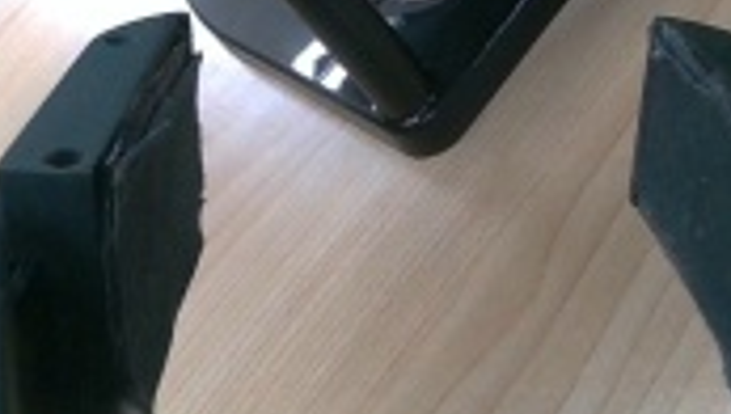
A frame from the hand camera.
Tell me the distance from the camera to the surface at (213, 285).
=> I'd estimate 0.264 meters.
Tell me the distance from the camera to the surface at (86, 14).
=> I'd estimate 0.407 meters.
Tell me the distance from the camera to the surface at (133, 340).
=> I'd estimate 0.086 meters.
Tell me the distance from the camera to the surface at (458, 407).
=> I'd estimate 0.202 meters.
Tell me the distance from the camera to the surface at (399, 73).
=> I'd estimate 0.231 meters.
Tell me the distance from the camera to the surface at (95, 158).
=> I'd estimate 0.079 meters.
